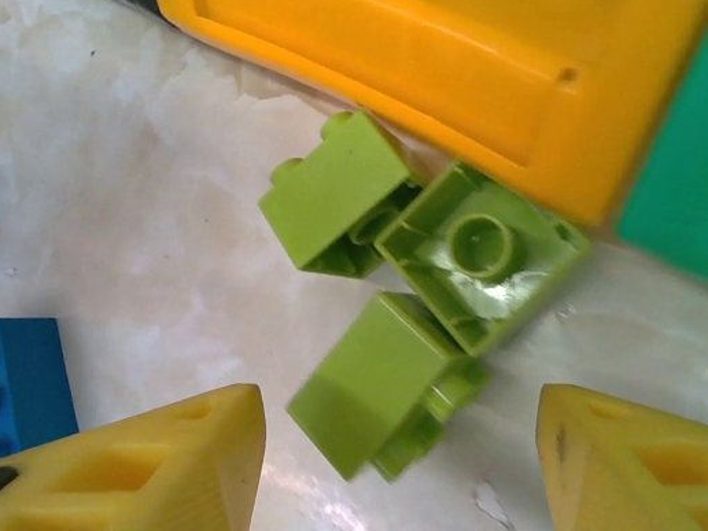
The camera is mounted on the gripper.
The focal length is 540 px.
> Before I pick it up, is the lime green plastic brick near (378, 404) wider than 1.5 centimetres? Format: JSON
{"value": true}
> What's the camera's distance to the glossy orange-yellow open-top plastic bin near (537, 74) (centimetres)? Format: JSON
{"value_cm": 8.6}
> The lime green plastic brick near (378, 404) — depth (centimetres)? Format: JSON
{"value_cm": 10.2}
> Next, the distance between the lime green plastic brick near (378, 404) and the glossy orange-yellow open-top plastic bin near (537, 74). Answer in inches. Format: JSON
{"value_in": 2.6}
